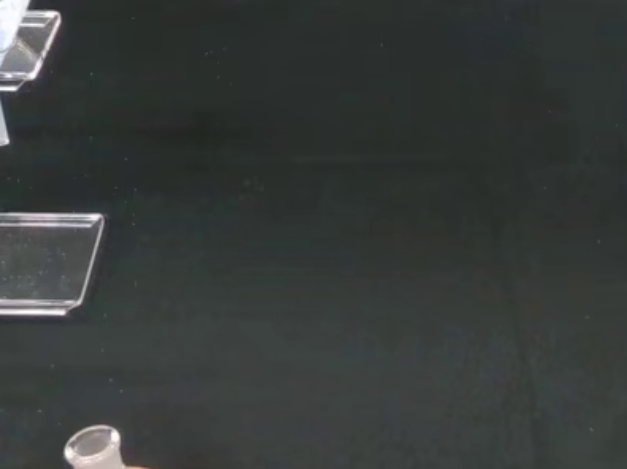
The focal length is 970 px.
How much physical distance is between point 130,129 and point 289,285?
0.780 feet

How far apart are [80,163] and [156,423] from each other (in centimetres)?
27.8

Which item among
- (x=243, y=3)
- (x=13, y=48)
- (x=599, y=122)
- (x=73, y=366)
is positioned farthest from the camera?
(x=243, y=3)

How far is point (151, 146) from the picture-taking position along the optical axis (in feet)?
2.697

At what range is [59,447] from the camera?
0.597 m

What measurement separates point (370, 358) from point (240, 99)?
1.063ft

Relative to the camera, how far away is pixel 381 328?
0.669m

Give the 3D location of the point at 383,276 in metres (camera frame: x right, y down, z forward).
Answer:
(0.051, 0.031, 0.708)

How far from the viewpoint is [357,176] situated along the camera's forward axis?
0.794m

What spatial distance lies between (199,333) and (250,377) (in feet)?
0.175

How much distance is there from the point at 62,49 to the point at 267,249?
347 mm

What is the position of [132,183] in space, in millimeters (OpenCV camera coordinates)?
(-146, -42, 786)

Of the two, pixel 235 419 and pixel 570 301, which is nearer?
pixel 235 419

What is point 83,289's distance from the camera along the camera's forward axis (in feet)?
2.270

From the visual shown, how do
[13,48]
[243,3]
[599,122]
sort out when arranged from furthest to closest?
[243,3] → [599,122] → [13,48]

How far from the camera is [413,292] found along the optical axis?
69.6 centimetres

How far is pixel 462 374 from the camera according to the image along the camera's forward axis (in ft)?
2.096

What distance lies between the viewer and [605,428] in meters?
0.608

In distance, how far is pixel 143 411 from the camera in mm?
616

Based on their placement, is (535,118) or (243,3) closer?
(535,118)

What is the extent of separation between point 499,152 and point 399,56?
0.565 feet

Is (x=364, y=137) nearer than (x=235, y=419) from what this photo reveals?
No

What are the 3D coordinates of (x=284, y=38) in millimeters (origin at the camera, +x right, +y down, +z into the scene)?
(-28, -195, 956)
